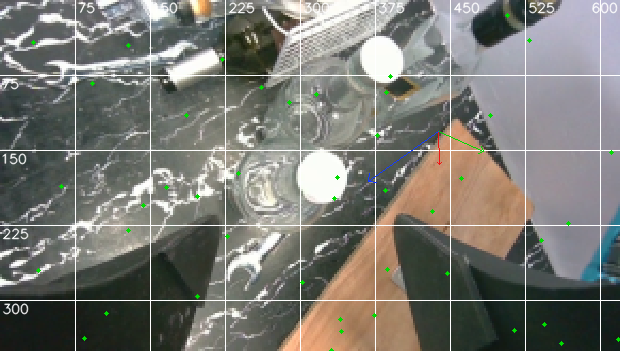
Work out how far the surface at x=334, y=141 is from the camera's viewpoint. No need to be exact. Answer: The camera is 30 cm from the surface at x=334, y=141.
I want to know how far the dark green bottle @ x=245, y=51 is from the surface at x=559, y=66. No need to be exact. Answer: ~41 cm
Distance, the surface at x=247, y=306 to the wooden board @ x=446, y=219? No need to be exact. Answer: They're about 32 cm apart.
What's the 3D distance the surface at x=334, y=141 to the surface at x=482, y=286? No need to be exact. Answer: They're about 24 cm apart.
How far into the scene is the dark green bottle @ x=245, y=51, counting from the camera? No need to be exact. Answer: Roughly 37 cm from the viewpoint.
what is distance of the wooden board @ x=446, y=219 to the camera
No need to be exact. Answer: 49 cm from the camera.
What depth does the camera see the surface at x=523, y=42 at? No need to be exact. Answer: Roughly 44 cm from the viewpoint.
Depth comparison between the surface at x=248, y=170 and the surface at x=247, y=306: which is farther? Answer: It would be the surface at x=247, y=306.
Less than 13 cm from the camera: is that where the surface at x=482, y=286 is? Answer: yes
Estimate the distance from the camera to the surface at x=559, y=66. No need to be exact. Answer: Somewhere near 42 cm.
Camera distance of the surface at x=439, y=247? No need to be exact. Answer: Close to 10 cm.
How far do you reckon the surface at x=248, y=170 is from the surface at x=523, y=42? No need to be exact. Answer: About 43 cm.
